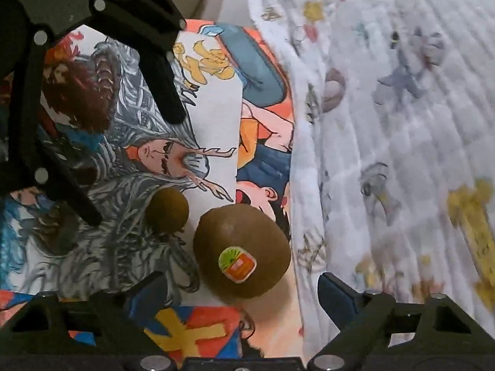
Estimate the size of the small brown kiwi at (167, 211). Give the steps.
True size ≈ 3.1 cm
Edges: (154, 231), (180, 193)
Size in the image = √((180 - 154)² + (231 - 193)²) = 46 px
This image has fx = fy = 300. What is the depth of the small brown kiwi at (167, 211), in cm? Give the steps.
Distance from the camera = focal length × true size / size in the image = 300 × 3.1 / 46 = 20.2 cm
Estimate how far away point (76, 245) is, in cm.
16.4
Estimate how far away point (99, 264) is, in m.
0.167
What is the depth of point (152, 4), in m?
0.142
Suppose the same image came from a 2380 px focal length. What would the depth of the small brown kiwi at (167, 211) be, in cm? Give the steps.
Distance from the camera = focal length × true size / size in the image = 2380 × 3.1 / 46 = 160.4 cm
